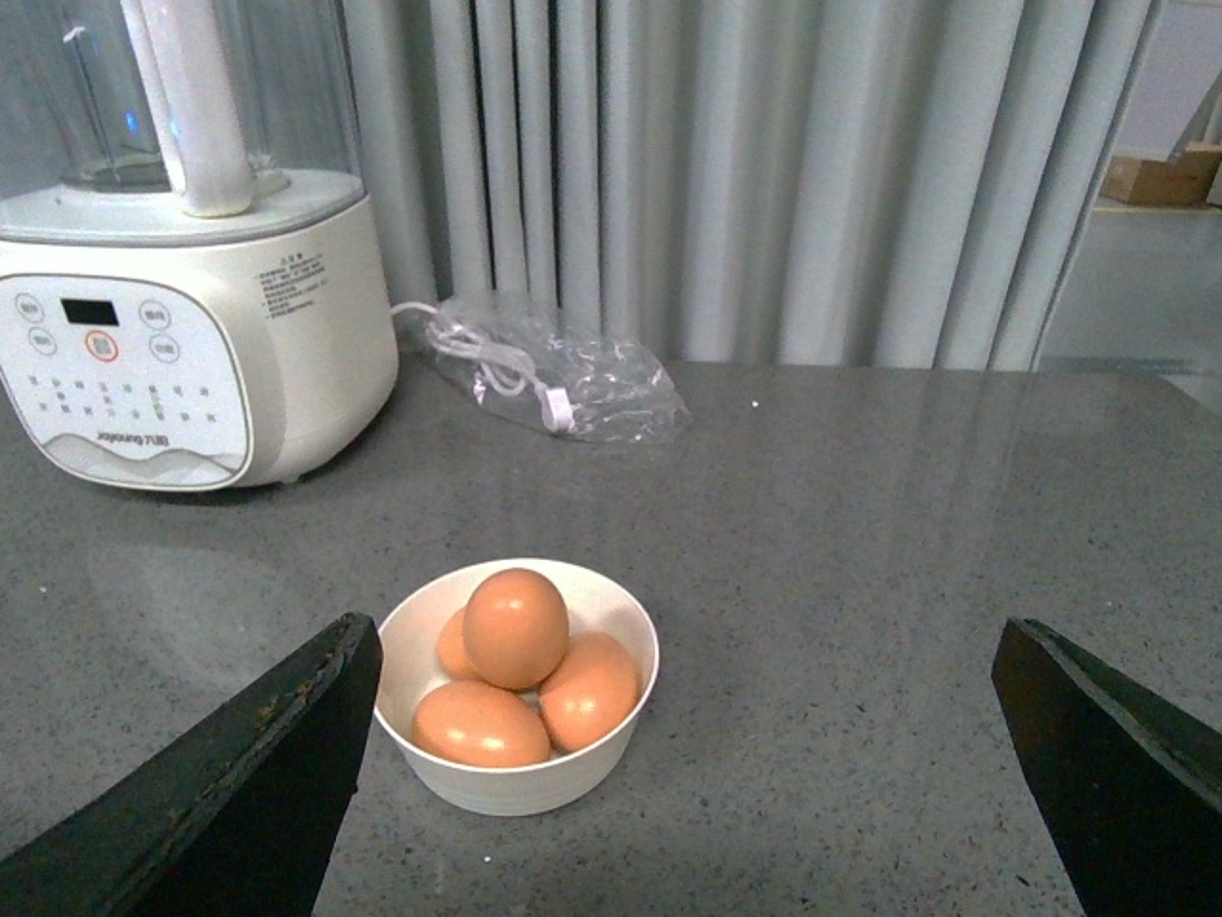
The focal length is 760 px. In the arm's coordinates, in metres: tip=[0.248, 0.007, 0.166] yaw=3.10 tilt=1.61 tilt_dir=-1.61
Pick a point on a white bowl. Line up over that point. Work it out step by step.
White bowl: at (600, 602)
Where the gripper would land: below the picture
Error right in the picture ~ -0.019 m
Error up in the picture ~ 0.207 m
Picture right, in the arm's axes = (cos(yaw), sin(yaw)) = (cos(3.10), sin(3.10)) = (-0.999, 0.042)
Picture up, in the arm's axes = (-sin(yaw), cos(yaw)) = (-0.042, -0.999)
Move = error right * picture right + error up * picture up = -0.019 * (-0.999, 0.042) + 0.207 * (-0.042, -0.999) = (0.010, -0.208) m
Goal = tip + move = (0.248, 0.007) + (0.010, -0.208) = (0.258, -0.201) m
Distance to move = sqrt(0.010**2 + (-0.208)**2) = 0.208 m
Lined up already (within 0.02 m)? 0.208 >= 0.02, so no
